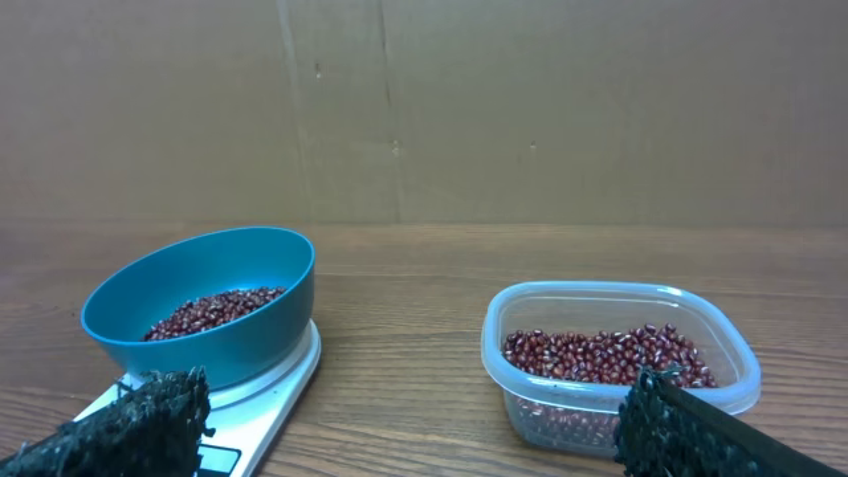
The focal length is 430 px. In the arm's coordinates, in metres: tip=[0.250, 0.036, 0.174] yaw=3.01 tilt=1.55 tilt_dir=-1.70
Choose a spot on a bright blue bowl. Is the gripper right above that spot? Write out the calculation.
Bright blue bowl: at (252, 257)
Going straight down, the gripper lands: below the picture
Offset right in the picture ≈ -0.170 m
Offset up in the picture ≈ 0.284 m
Picture right, in the arm's axes = (cos(yaw), sin(yaw)) = (cos(3.01), sin(3.01)) = (-0.991, 0.131)
Picture up, in the arm's axes = (-sin(yaw), cos(yaw)) = (-0.131, -0.991)
Move = offset right · picture right + offset up · picture up = -0.170 · (-0.991, 0.131) + 0.284 · (-0.131, -0.991) = (0.131, -0.304) m
New position = tip + move = (0.250, 0.036) + (0.131, -0.304) = (0.381, -0.268) m
Distance to move = √(0.131² + (-0.304)²) = 0.331 m
Lined up (within 0.02 m)? 0.331 ≥ 0.02, so no
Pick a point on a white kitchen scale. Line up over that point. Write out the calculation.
White kitchen scale: at (252, 404)
Going straight down, the gripper lands: below the picture
Offset right in the picture ≈ -0.136 m
Offset up in the picture ≈ 0.157 m
Picture right, in the arm's axes = (cos(yaw), sin(yaw)) = (cos(3.01), sin(3.01)) = (-0.991, 0.131)
Picture up, in the arm's axes = (-sin(yaw), cos(yaw)) = (-0.131, -0.991)
Move = offset right · picture right + offset up · picture up = -0.136 · (-0.991, 0.131) + 0.157 · (-0.131, -0.991) = (0.114, -0.173) m
New position = tip + move = (0.250, 0.036) + (0.114, -0.173) = (0.364, -0.137) m
Distance to move = √(0.114² + (-0.173)²) = 0.207 m
Lined up to begin with (within 0.02 m)? 0.207 ≥ 0.02, so no
